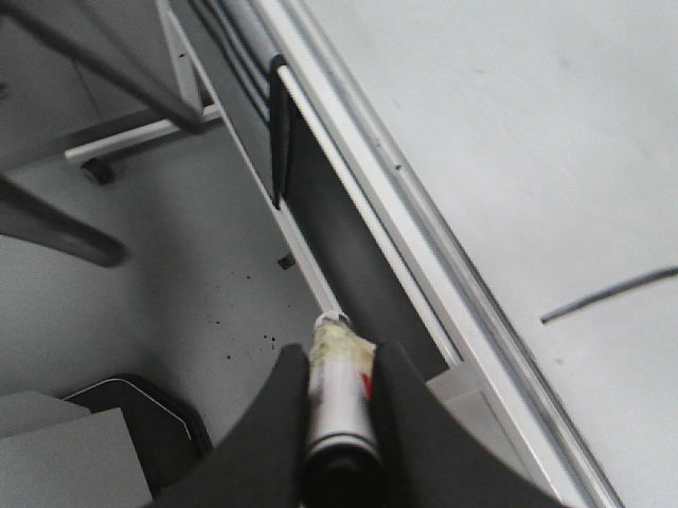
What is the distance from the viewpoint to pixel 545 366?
0.844ft

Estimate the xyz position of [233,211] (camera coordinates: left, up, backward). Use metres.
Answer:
(0.257, 0.075, -1.218)

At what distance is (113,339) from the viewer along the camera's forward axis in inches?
41.38

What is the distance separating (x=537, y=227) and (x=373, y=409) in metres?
0.15

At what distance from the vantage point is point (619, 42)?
154mm

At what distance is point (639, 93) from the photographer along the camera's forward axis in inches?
6.09

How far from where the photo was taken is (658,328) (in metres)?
0.18

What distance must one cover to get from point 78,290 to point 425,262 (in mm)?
968

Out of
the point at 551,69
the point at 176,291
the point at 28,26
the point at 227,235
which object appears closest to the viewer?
the point at 28,26

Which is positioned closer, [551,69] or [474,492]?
[474,492]

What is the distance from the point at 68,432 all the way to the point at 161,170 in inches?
27.99

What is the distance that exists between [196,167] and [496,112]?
1123mm

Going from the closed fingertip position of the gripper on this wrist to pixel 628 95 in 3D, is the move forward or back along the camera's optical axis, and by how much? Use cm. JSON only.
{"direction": "forward", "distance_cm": 4.1}

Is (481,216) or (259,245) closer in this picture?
(481,216)

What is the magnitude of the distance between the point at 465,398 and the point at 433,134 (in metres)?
0.20

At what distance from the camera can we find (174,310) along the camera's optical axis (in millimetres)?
1099

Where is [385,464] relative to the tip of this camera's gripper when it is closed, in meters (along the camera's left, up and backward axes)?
(-0.006, -0.003, 0.036)

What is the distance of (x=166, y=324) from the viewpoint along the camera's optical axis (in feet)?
3.56

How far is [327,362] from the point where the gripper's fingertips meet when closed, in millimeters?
13

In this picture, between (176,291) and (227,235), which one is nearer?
(176,291)

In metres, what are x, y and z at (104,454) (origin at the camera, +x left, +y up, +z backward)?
(0.323, -0.286, -0.708)

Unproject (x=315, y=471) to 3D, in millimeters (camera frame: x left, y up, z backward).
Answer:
(4, -34, -78)

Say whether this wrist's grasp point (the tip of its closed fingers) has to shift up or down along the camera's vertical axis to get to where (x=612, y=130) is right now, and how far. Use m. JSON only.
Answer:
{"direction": "up", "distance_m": 0.068}

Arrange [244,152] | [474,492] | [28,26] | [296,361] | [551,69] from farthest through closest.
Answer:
[244,152]
[551,69]
[28,26]
[296,361]
[474,492]

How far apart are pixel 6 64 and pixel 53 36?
35.03 inches

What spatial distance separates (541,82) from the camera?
0.19 m

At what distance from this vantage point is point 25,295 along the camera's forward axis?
106.9 cm
